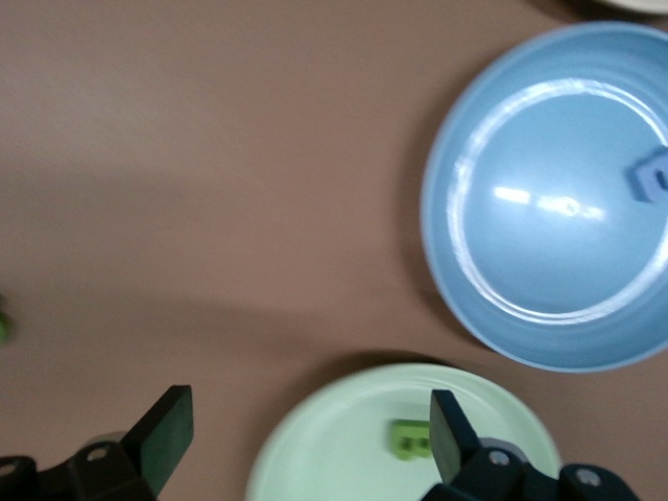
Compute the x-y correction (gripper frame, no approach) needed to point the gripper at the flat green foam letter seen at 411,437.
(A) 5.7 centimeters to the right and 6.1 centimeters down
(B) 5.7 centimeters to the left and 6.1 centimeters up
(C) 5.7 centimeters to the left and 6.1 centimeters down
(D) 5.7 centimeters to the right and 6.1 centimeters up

(A)

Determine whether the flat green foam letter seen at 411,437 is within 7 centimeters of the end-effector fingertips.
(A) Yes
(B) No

(B)

